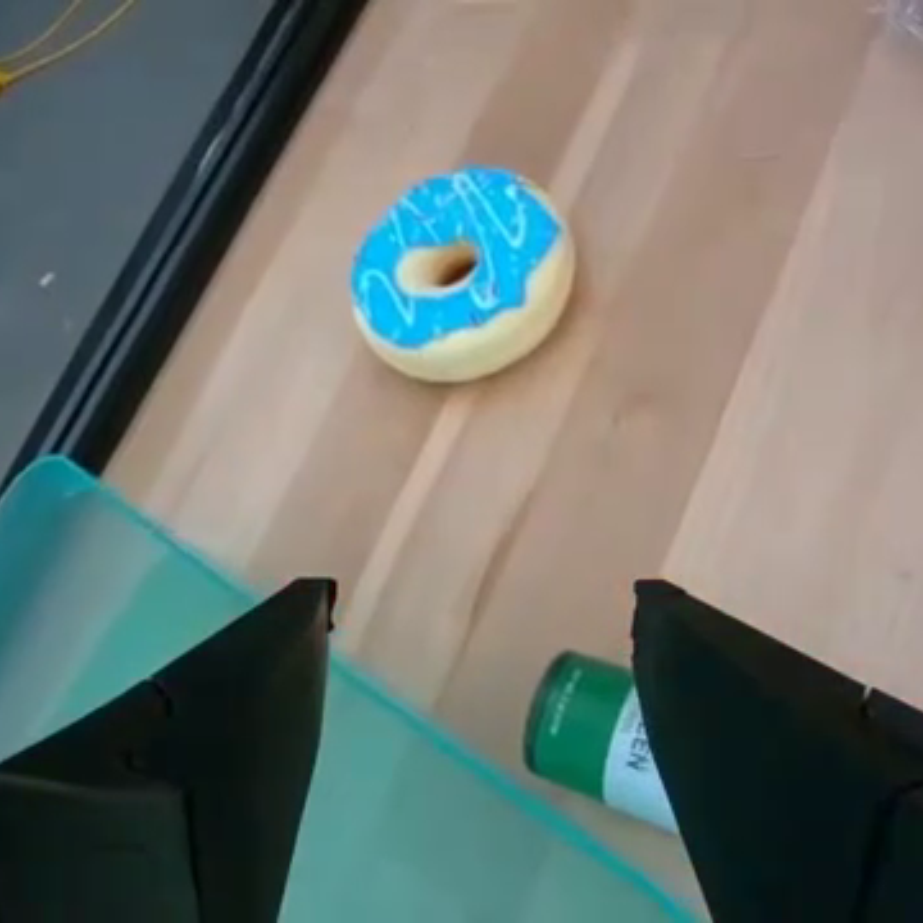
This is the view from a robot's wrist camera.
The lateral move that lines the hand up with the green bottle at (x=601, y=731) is 3.9 cm right.
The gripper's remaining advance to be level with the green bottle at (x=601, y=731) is 7.3 cm.
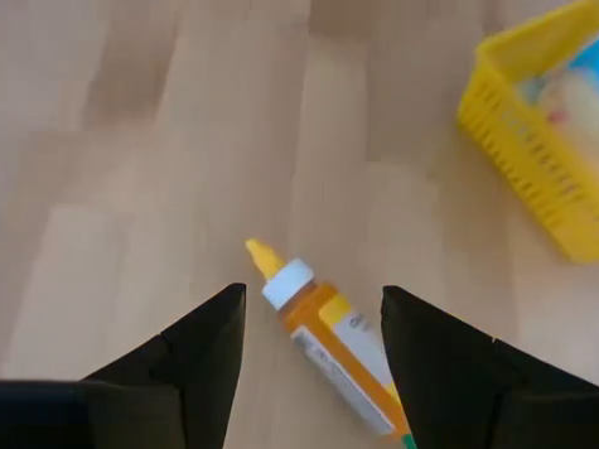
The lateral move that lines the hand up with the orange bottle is 1.8 cm right.
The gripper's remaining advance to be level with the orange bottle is 6.8 cm.
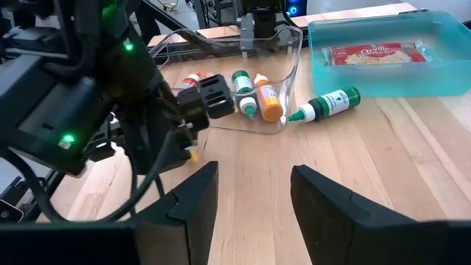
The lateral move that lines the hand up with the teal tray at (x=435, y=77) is 29.7 cm right.
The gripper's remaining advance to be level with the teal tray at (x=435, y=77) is 27.5 cm.
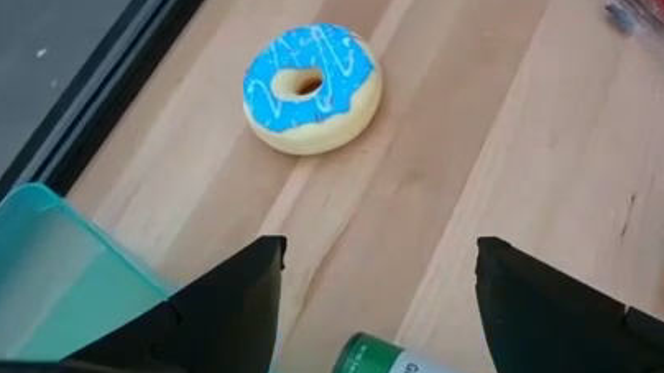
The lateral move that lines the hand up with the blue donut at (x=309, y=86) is 2.1 cm left.
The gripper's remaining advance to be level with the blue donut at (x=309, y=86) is 21.6 cm.
